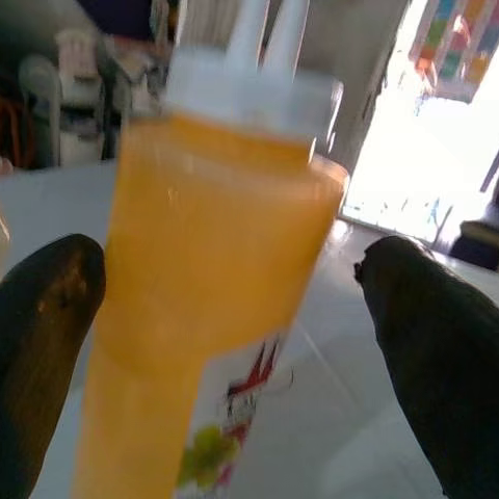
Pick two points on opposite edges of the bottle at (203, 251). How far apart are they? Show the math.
Actual size: about 4.8 cm
Edge pixels: (108, 236), (312, 268)
Size in the image = sqrt((312 - 108)^2 + (268 - 236)^2) = 206 px
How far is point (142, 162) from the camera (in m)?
0.086
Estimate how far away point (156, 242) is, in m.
0.089
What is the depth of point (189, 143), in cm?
8.3
